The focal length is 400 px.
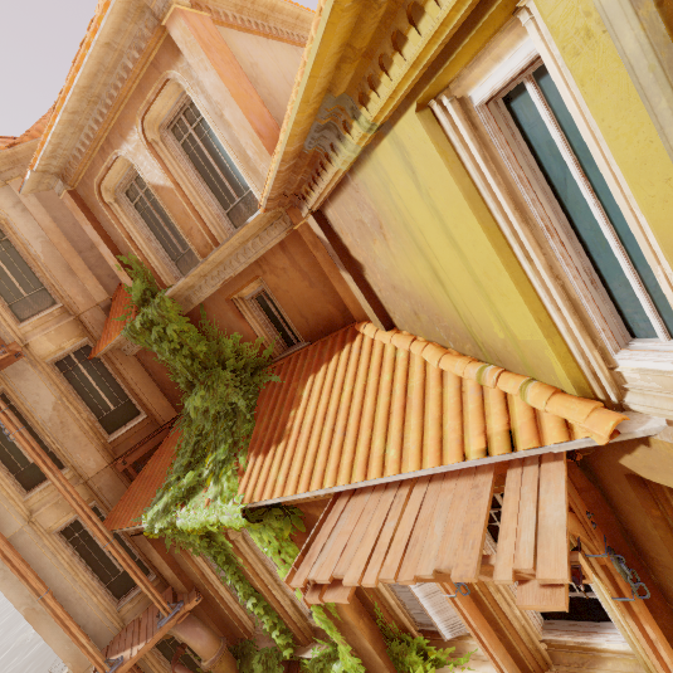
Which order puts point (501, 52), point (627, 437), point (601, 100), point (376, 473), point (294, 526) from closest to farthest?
point (601, 100) < point (501, 52) < point (627, 437) < point (376, 473) < point (294, 526)

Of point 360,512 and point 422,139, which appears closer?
point 422,139

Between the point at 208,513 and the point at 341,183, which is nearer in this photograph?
the point at 341,183

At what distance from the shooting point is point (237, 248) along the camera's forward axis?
7.91m

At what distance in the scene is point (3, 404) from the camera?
9132 mm

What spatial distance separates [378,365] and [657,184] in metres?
4.50

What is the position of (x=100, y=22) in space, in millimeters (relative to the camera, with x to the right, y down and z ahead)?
(-3850, -5131, 6375)

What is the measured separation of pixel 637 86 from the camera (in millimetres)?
1595

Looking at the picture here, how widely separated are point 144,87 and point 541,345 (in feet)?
26.4

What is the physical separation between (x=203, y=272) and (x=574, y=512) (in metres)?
7.47

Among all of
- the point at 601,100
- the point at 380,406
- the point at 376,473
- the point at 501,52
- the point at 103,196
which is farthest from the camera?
the point at 103,196

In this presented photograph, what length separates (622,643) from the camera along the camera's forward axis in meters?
5.61

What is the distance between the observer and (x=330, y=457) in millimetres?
5841

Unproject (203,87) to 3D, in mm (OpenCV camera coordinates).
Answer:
(-2293, -4299, 6776)

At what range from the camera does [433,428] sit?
4784 millimetres

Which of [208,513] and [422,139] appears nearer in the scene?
[422,139]

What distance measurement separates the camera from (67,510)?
10825 mm

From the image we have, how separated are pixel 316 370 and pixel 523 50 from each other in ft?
19.2

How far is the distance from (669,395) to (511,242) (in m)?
1.73

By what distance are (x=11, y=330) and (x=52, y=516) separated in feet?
16.3

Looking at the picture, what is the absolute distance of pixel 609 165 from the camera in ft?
7.89

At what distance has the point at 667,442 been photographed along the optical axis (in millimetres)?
3181

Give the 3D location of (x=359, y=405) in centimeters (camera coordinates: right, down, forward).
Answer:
(34, 102, 603)
